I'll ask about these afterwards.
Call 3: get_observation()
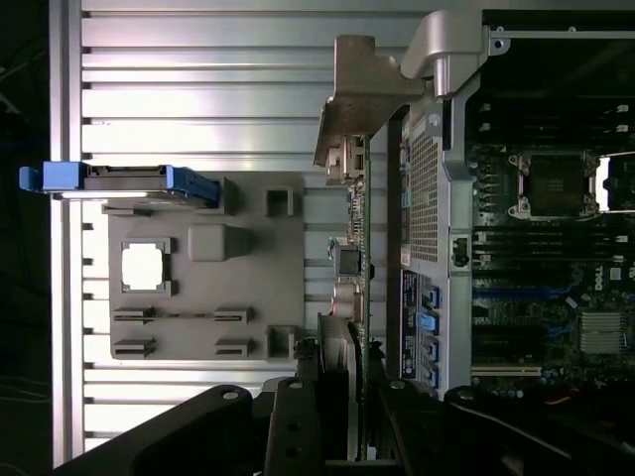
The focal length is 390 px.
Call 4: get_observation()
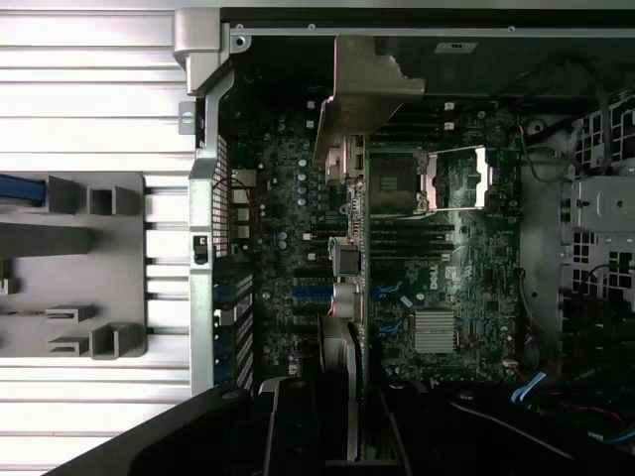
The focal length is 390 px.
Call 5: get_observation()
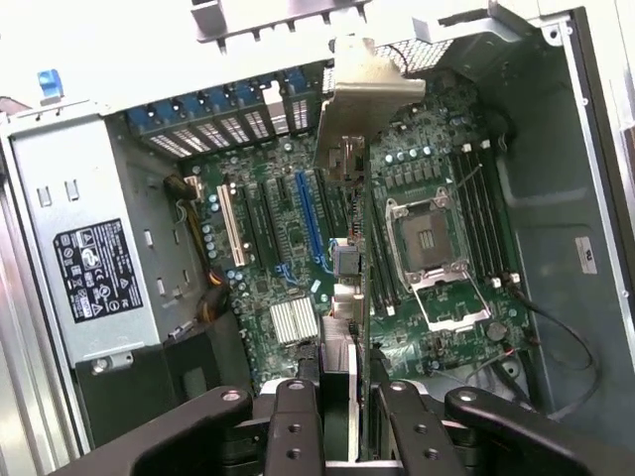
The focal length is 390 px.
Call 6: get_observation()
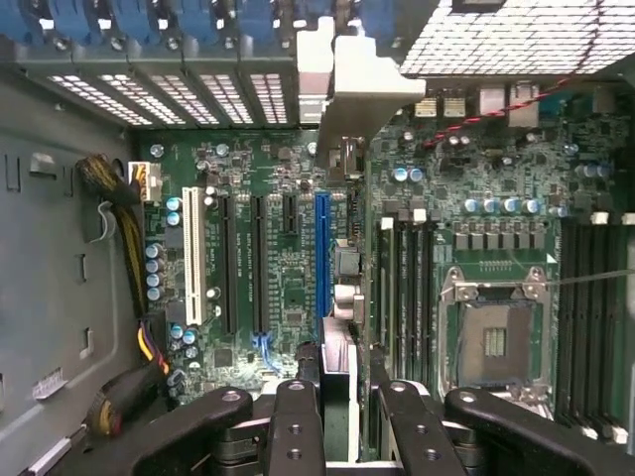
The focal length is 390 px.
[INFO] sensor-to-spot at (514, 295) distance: 25.9 centimetres
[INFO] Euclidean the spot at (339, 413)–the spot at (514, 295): 18.9 centimetres
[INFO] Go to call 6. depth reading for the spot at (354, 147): 13.0 centimetres
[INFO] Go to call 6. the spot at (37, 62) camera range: 14.1 centimetres
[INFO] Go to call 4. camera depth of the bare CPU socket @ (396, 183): 41.4 centimetres
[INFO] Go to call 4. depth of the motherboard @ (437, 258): 41.2 centimetres
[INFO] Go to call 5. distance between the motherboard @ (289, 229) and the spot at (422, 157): 16.1 centimetres
